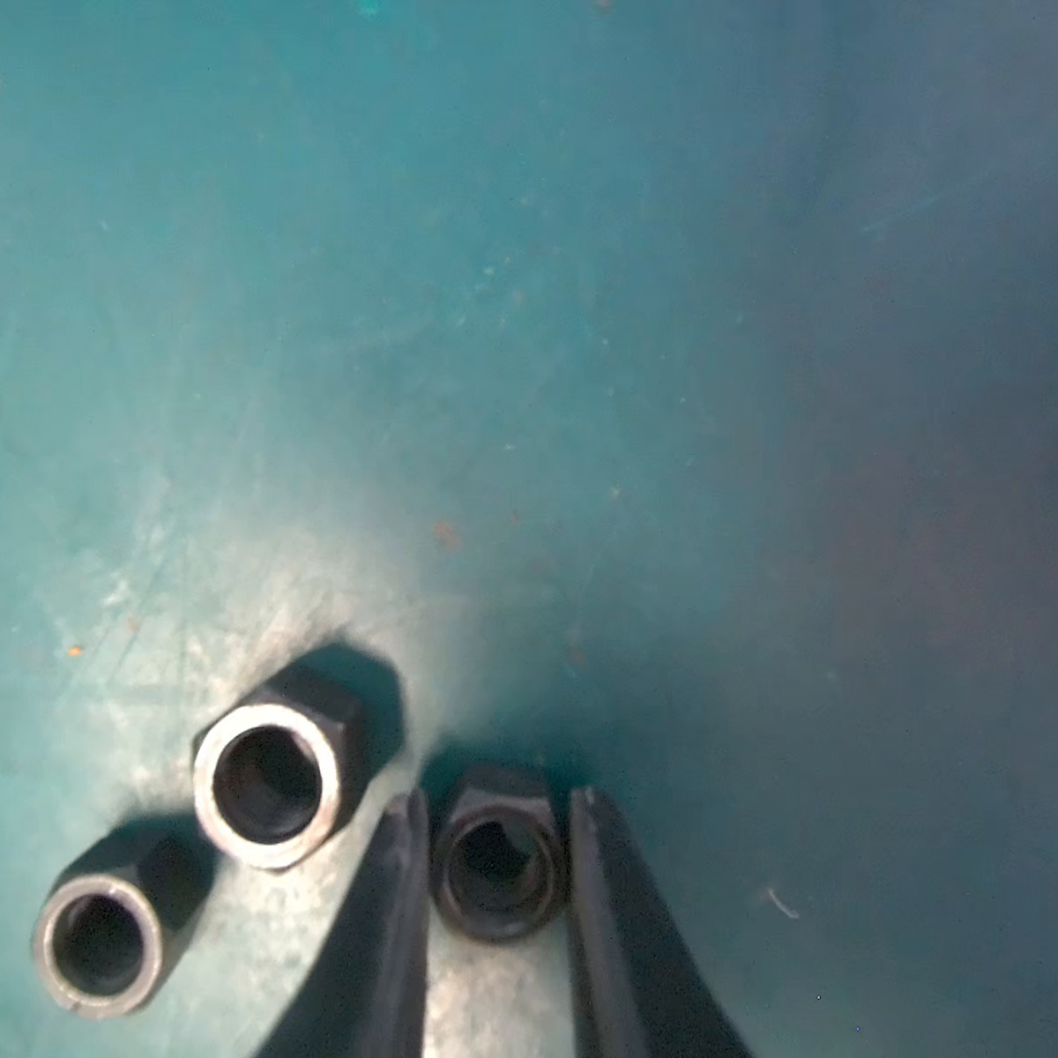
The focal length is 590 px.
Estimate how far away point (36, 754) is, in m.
0.101
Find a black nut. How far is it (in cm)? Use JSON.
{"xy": [502, 865], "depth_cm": 9.5}
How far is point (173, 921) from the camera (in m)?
0.091
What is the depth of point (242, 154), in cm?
10.1
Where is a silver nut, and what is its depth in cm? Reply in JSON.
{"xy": [284, 755], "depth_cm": 9.8}
